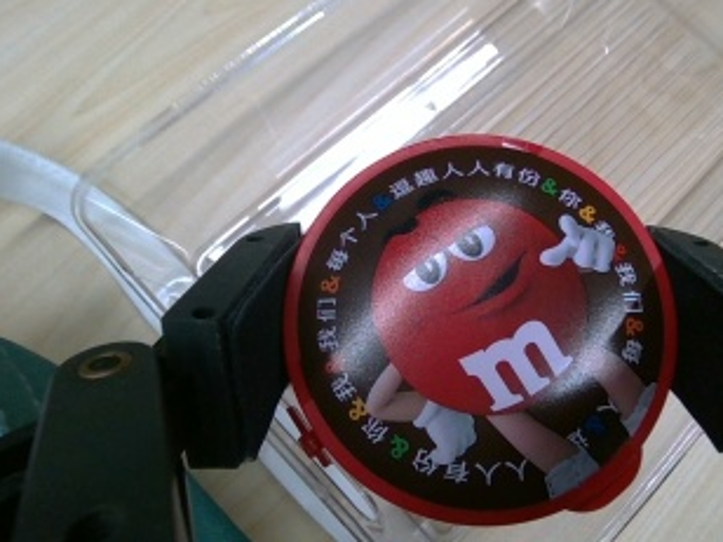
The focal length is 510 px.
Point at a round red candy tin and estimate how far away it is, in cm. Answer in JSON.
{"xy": [477, 327], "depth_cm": 7.1}
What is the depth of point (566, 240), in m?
0.07
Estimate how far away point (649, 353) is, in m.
0.07
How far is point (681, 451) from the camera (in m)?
0.20
